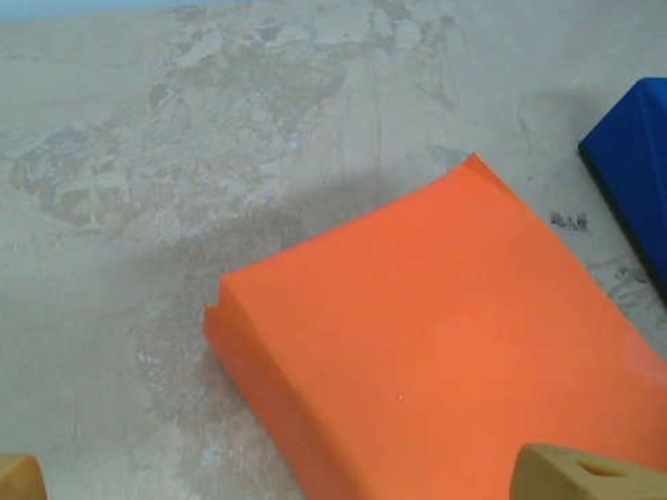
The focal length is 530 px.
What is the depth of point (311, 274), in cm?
22.0
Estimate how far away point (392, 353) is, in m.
0.206
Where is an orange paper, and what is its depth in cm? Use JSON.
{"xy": [433, 337], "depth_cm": 21.2}
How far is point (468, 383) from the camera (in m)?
0.204
